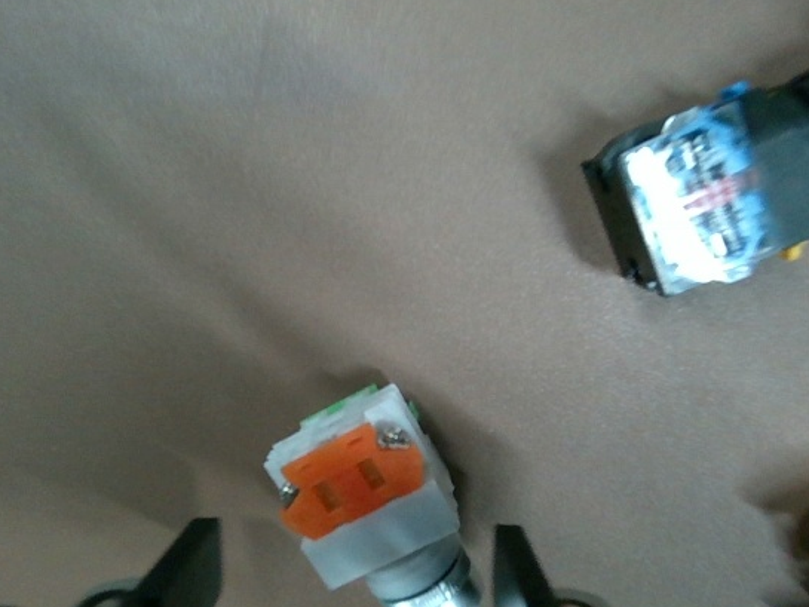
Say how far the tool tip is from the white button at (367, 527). 4.1 cm
